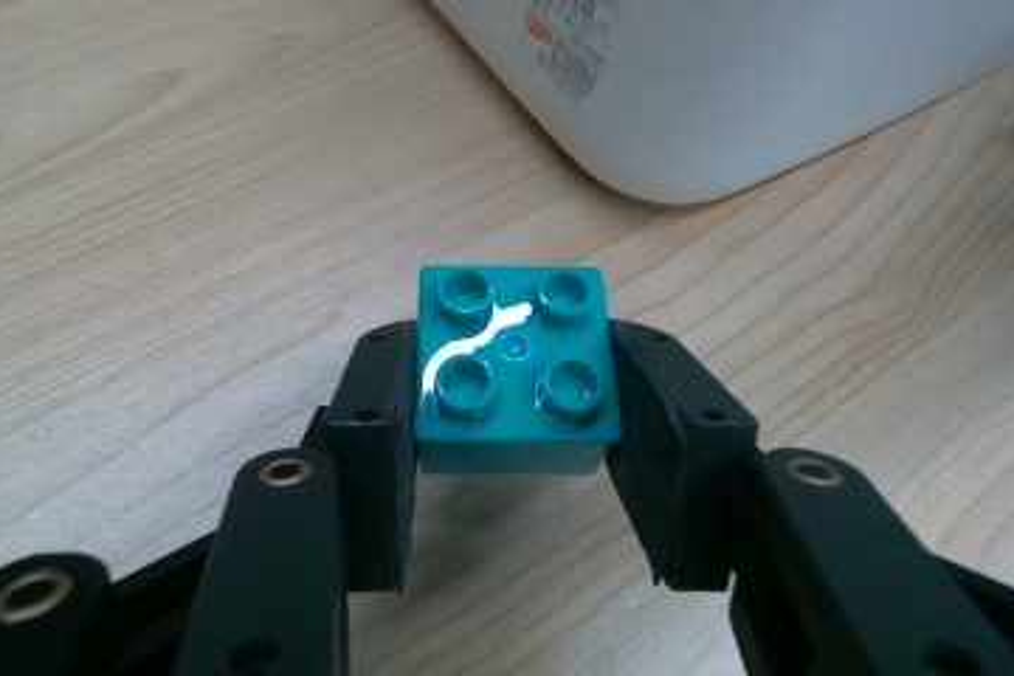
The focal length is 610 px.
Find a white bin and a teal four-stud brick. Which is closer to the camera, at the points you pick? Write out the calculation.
White bin: at (730, 85), depth ≈ 12.2 cm
Teal four-stud brick: at (516, 370), depth ≈ 9.6 cm
Comparison: 9.6 < 12.2
Closer to the camera: teal four-stud brick
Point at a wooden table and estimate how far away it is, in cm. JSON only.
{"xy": [111, 212], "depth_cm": 15.0}
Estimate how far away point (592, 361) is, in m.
0.10
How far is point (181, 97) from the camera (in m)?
0.17
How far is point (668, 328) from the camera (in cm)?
15.1
